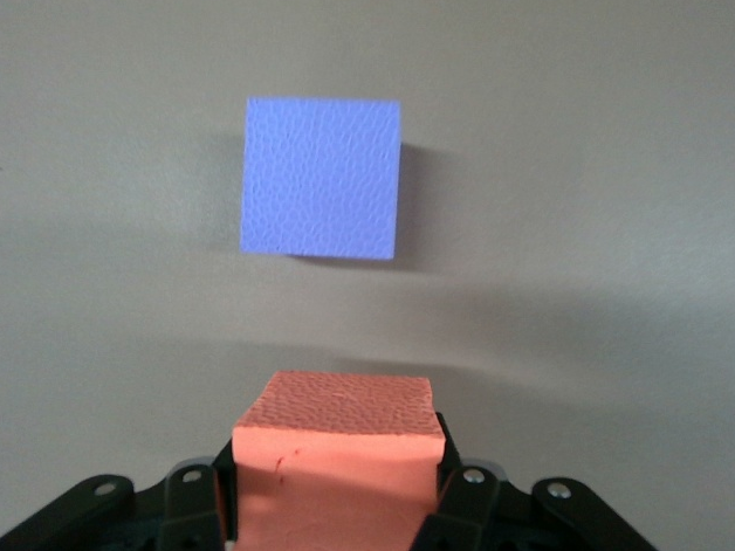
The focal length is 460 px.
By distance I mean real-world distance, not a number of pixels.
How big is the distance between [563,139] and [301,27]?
14.3cm

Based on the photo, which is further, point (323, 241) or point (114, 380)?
point (114, 380)

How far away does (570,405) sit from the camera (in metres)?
0.228

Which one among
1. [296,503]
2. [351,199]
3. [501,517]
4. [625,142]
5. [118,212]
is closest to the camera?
[501,517]

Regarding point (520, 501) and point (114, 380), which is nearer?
point (520, 501)

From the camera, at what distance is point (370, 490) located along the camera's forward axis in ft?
0.413

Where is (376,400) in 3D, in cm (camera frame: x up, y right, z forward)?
(-4.1, 0.3, 14.9)

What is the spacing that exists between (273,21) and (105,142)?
10.8cm

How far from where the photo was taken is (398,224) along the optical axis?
0.755 ft

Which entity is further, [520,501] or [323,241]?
[323,241]

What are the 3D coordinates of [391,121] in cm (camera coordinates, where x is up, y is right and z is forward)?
(5.8, 0.9, 17.0)

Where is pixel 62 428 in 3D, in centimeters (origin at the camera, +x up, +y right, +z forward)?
(-8.5, -16.8, 24.9)

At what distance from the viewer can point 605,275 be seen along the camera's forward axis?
0.734 ft

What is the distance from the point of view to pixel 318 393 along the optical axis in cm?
15.3

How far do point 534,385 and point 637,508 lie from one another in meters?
0.083

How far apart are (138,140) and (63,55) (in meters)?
0.059

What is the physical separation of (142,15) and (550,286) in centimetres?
25.1

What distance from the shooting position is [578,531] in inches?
3.62

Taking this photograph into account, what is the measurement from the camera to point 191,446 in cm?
24.4

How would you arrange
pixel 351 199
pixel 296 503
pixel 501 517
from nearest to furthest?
pixel 501 517
pixel 296 503
pixel 351 199

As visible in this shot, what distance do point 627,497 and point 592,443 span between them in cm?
3.4

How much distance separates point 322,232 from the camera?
0.570 feet

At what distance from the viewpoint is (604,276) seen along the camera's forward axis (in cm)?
22.4
